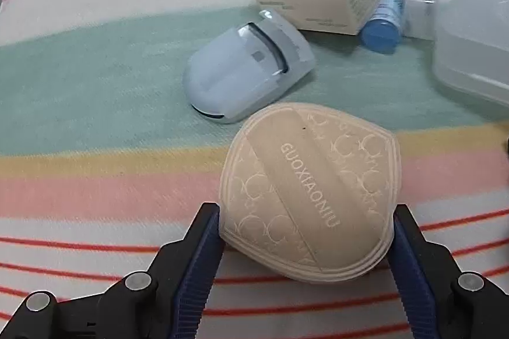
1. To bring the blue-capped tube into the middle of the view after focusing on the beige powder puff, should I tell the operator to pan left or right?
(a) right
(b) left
a
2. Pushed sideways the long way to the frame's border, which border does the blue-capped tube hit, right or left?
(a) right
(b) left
b
